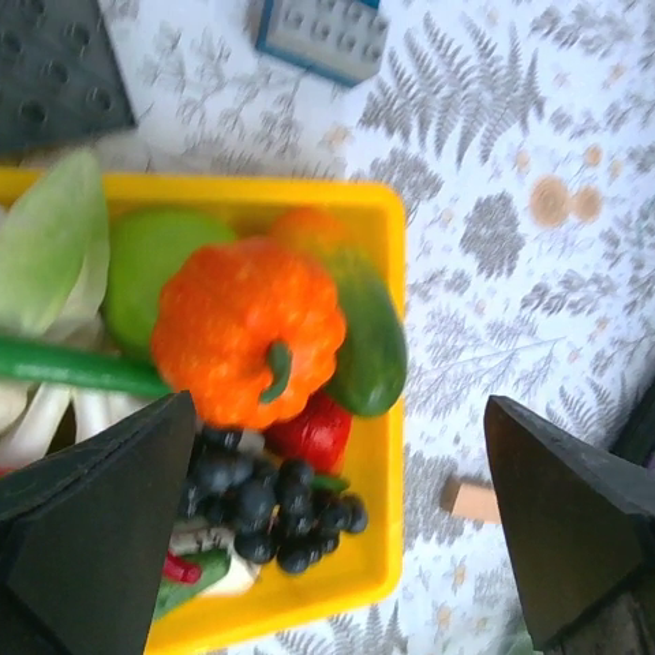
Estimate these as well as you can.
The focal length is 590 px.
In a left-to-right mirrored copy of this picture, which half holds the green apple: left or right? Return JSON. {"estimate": "right"}
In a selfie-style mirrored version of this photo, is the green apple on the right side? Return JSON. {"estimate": "yes"}
